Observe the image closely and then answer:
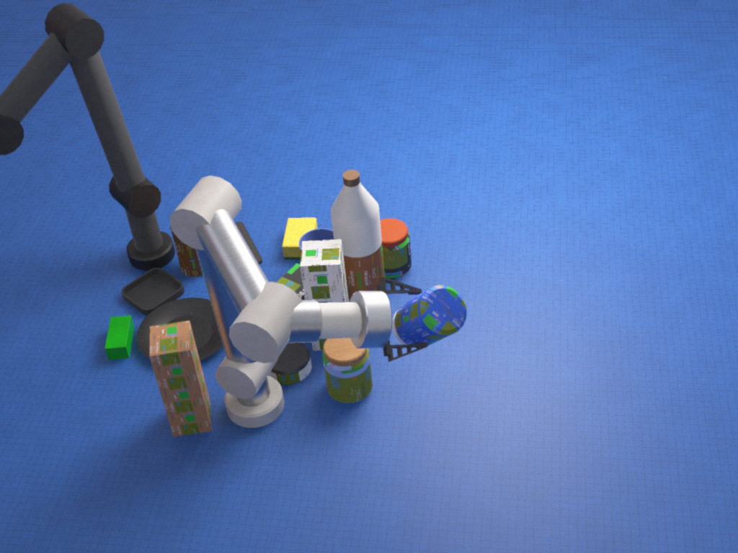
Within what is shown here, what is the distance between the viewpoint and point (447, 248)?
7.365 ft

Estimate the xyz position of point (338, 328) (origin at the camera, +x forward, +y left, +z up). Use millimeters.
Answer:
(1559, 44, -74)

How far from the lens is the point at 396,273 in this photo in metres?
2.177

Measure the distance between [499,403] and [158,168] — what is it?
104.5 cm

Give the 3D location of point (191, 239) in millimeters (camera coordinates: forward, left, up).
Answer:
(1659, 269, 56)

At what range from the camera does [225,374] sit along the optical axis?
1.857 metres

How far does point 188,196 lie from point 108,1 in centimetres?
171.6

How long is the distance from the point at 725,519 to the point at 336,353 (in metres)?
0.686

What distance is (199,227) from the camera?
1.631m

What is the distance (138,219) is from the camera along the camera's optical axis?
2192mm

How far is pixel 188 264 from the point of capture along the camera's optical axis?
2.209m

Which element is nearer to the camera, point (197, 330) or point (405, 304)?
point (405, 304)

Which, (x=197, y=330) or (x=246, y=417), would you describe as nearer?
(x=246, y=417)

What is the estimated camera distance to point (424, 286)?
216.7 cm

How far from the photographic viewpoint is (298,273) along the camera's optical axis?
2.108 meters

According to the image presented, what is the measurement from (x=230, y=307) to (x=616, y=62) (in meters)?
1.398

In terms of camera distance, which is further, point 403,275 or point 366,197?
point 403,275

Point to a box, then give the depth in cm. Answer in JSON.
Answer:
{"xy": [180, 378], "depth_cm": 183.1}

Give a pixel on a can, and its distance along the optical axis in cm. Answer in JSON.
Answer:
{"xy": [292, 364], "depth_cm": 198.6}
